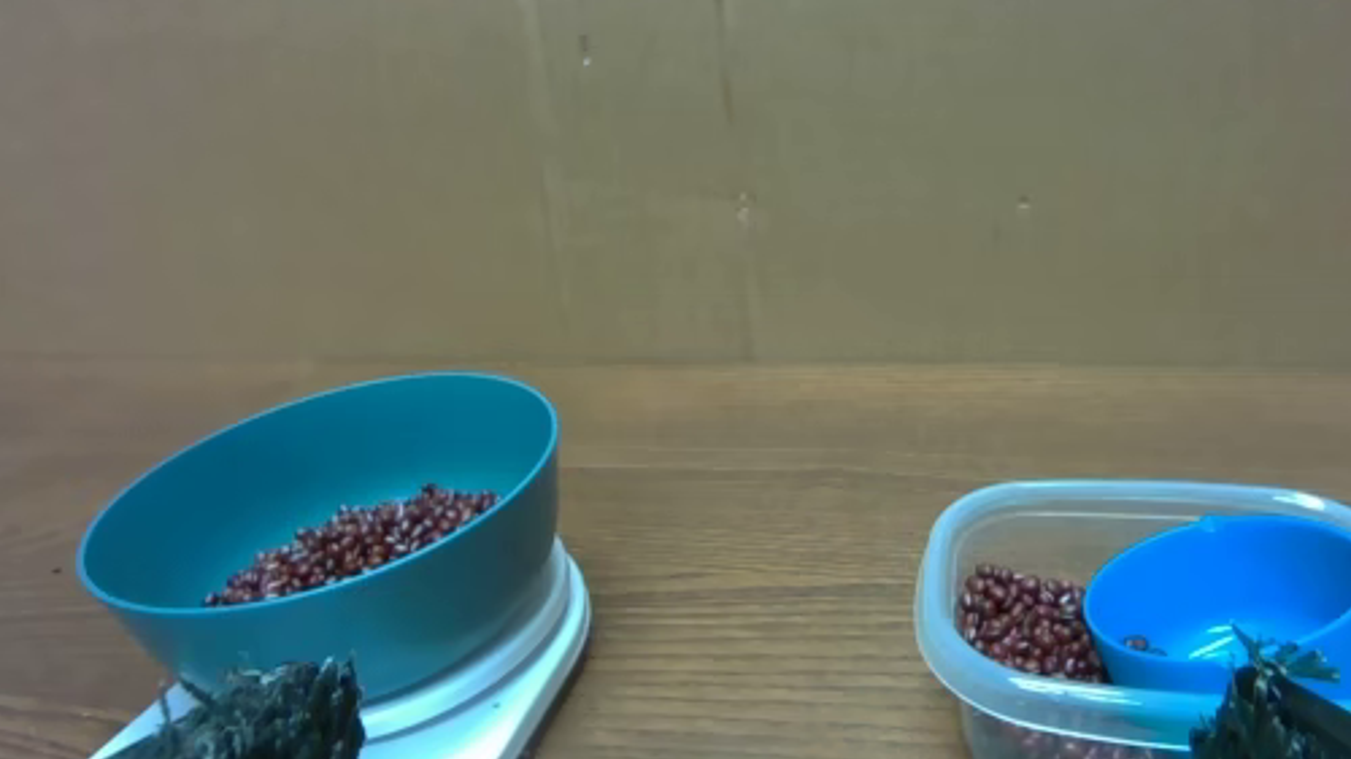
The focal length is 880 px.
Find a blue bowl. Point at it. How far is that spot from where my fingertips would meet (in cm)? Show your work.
Where the fingertips would meet: pixel (790, 709), depth ≈ 9.5 cm
Blue bowl: pixel (382, 436), depth ≈ 40.9 cm
Ahead = object depth - fingertip depth = 40.9 - 9.5 = 31.4 cm
Right of the fingertips ≈ -19.2 cm
Down from the fingertips ≈ -1.2 cm
Total distance = √(ahead² + right² + down²) = √(31.4² + (-19.2)² + (-1.2)²) = 36.8 cm
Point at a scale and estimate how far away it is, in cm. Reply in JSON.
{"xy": [455, 730], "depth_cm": 31.4}
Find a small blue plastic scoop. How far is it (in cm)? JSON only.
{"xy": [1276, 579], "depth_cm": 30.1}
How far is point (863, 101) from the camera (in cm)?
56.7
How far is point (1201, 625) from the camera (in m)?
0.32
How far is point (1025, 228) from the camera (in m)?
0.58
